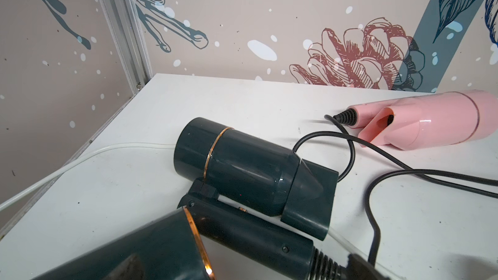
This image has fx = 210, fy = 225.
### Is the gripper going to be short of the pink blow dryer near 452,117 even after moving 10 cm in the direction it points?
Yep

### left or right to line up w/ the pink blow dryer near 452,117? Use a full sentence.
To bring the tool in line with the pink blow dryer near 452,117, nudge it right.

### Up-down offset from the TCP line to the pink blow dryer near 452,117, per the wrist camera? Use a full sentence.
Seen from the wrist camera, the pink blow dryer near 452,117 sits off the gripper axis vertically, at 0.4 cm up.

